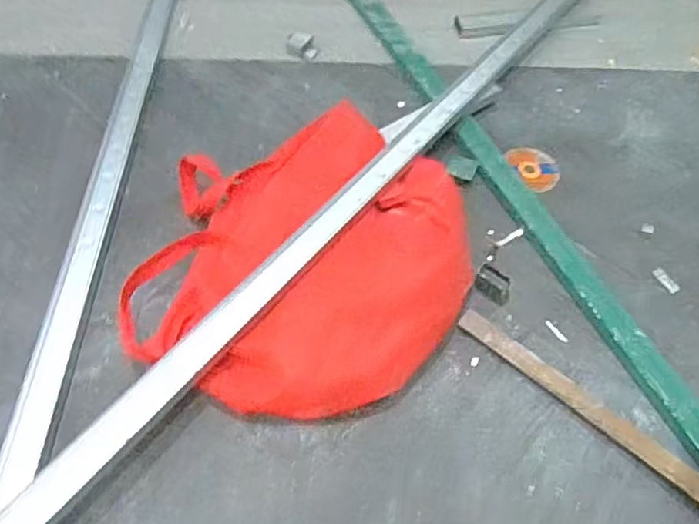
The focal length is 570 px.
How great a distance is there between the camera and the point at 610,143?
848mm

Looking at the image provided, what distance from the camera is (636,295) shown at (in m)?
0.707

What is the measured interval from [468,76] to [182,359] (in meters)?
0.558

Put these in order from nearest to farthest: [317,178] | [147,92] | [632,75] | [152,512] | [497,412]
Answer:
[152,512], [497,412], [317,178], [147,92], [632,75]

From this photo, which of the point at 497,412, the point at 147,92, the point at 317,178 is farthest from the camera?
the point at 147,92

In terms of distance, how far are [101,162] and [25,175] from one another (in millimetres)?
99

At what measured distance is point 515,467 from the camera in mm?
589

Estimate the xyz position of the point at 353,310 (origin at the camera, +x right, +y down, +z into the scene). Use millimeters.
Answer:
(4, 49, 590)

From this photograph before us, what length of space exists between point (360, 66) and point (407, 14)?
166mm

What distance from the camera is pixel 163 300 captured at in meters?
0.690

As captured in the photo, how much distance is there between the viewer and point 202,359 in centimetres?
58.0

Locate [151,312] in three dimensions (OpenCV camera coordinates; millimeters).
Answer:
(-229, 59, 680)

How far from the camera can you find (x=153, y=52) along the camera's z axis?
90.3 cm

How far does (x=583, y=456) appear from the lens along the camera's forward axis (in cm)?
59.3

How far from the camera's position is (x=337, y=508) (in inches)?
22.13

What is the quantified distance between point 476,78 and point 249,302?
0.480 meters

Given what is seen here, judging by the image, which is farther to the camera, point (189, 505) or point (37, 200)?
point (37, 200)

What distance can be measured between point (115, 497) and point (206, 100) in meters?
0.552

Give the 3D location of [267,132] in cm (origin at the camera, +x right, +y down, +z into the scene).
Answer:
(-11.9, -18.9, 84.8)

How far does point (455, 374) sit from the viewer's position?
638 millimetres

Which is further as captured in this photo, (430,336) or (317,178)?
(317,178)

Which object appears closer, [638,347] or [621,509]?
[621,509]

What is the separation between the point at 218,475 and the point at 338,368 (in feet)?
0.512
